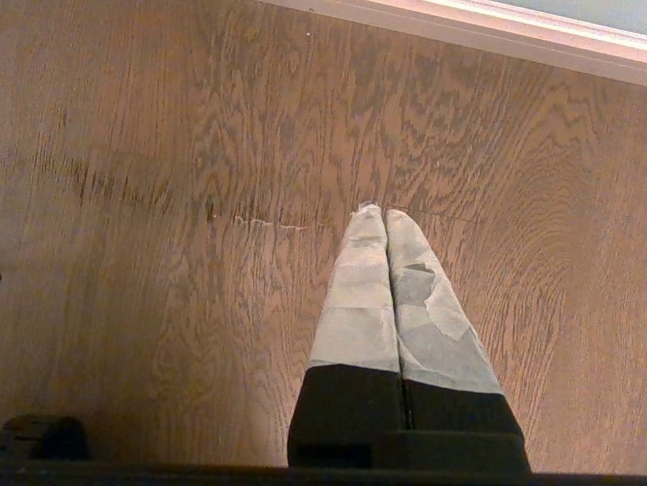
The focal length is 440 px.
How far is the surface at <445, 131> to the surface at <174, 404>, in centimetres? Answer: ~52 centimetres
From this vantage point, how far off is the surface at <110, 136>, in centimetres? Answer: ~58 centimetres
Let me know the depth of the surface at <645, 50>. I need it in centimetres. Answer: ~49 centimetres
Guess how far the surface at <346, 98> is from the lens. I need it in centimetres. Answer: ~57 centimetres
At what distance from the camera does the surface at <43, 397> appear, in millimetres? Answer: ~595 millimetres
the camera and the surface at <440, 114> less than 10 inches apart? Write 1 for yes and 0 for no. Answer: 0
